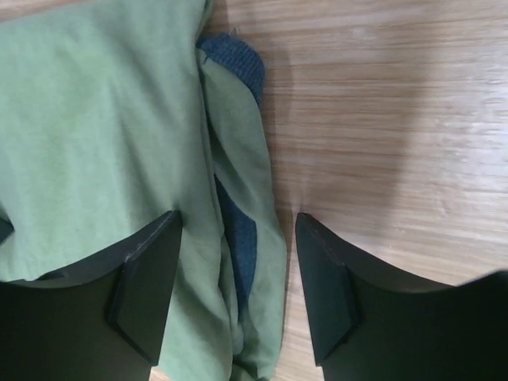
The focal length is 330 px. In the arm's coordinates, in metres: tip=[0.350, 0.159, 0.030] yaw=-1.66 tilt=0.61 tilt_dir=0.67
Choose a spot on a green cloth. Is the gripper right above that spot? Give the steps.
Green cloth: pixel (110, 122)
Going straight down, the gripper lands at: (238, 218)
Gap right in the image ≈ -0.051 m
Gap up in the image ≈ 0.044 m
Image right, in the arm's axes = (cos(yaw), sin(yaw)) = (cos(-1.66), sin(-1.66)) = (-0.089, -0.996)
Image up, in the arm's axes = (-sin(yaw), cos(yaw)) = (0.996, -0.089)
Move = gap right * image right + gap up * image up = -0.051 * (-0.089, -0.996) + 0.044 * (0.996, -0.089) = (0.048, 0.047) m
New position = tip + move = (0.350, 0.159) + (0.048, 0.047) = (0.398, 0.206) m
Distance to move = sqrt(0.048^2 + 0.047^2) = 0.067 m
Lined up (within 0.02 m)? 0.067 >= 0.02, so no
